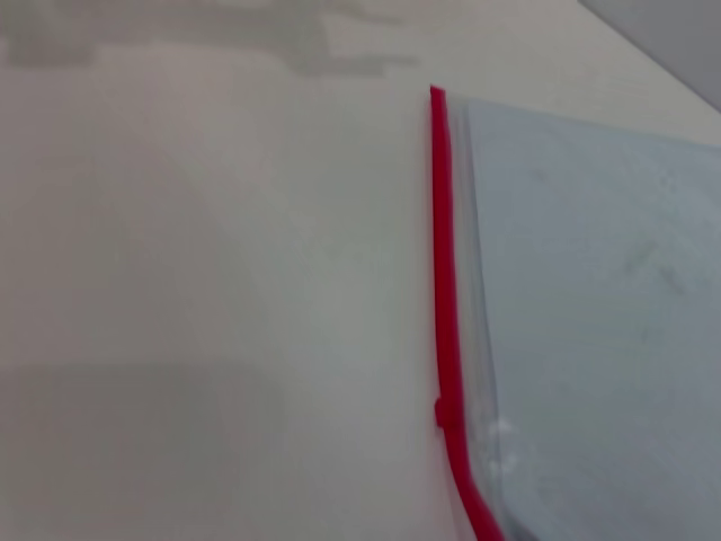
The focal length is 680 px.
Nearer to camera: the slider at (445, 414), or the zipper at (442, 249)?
It looks like the slider is nearer.
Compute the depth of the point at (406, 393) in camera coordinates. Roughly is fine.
I'd estimate 27 cm.
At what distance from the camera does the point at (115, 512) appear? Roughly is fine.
The camera is 21 cm from the point at (115, 512).
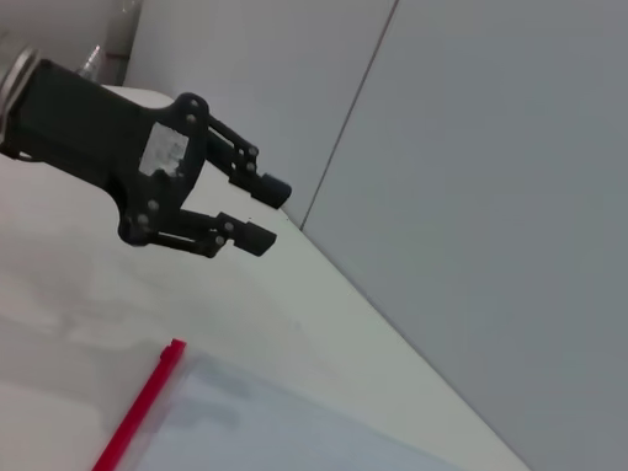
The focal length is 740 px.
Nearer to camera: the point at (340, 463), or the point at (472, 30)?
It looks like the point at (340, 463) is nearer.
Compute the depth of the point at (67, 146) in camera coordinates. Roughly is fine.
I'd estimate 35 cm.
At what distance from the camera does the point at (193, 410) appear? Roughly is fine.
The camera is 45 cm from the point at (193, 410).
